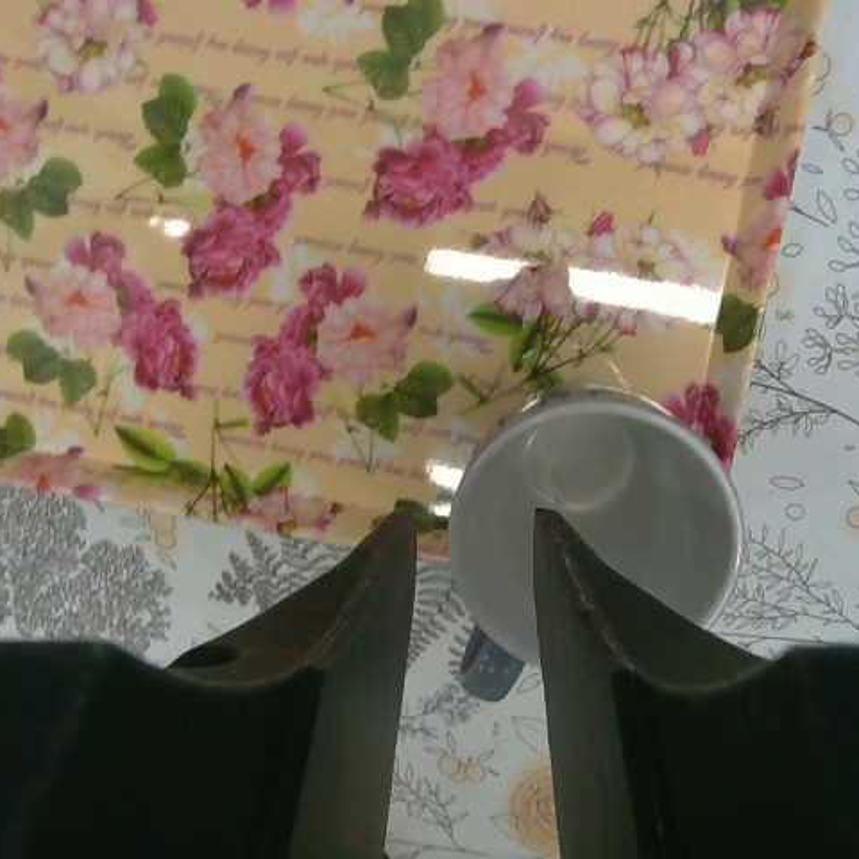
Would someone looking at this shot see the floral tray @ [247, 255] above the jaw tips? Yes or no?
yes
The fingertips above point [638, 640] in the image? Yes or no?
yes
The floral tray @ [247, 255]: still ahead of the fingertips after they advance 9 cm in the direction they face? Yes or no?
yes
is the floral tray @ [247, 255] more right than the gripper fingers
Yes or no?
no
